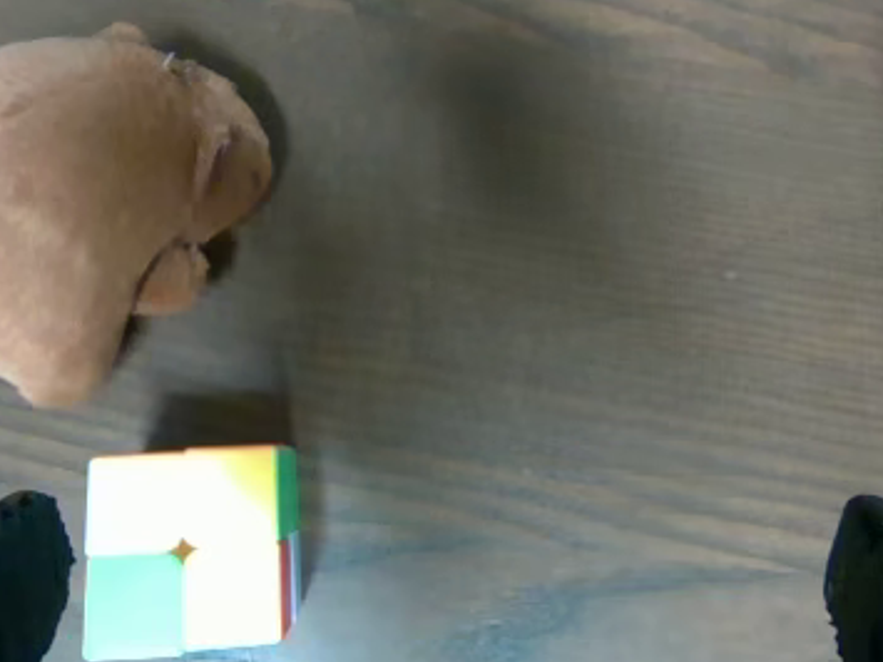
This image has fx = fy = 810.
Prompt: How far am I from the brown plush toy located at (x=36, y=197), measured at the fingertips in millimetres? No need to be exact.
Response: approximately 147 millimetres

Prompt: Does reaching the small coloured puzzle cube located at (x=190, y=508) mean moving the hand left or right?
Response: left

Prompt: how far do I still have to push forward to be even with the small coloured puzzle cube located at (x=190, y=508)
In millimetres, please. No need to be exact.
Response: approximately 87 millimetres

